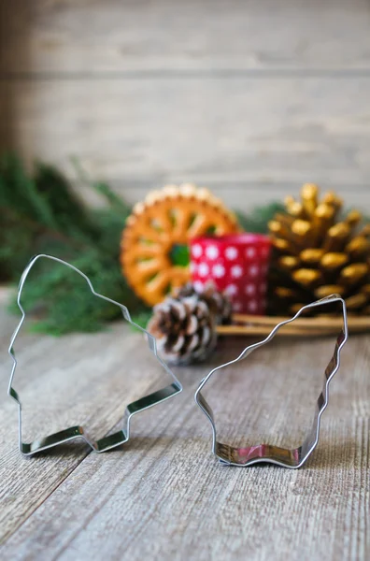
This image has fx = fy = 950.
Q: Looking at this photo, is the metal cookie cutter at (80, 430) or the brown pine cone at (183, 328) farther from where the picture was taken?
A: brown pine cone
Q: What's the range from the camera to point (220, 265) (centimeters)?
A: 54.8
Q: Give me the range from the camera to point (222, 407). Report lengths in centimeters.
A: 42.8
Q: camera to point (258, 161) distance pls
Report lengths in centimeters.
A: 65.6
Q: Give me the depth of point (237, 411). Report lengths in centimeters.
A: 42.3
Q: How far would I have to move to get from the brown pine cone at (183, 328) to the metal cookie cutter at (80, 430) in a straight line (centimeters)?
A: 11.0
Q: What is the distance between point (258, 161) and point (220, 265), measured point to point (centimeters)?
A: 13.5
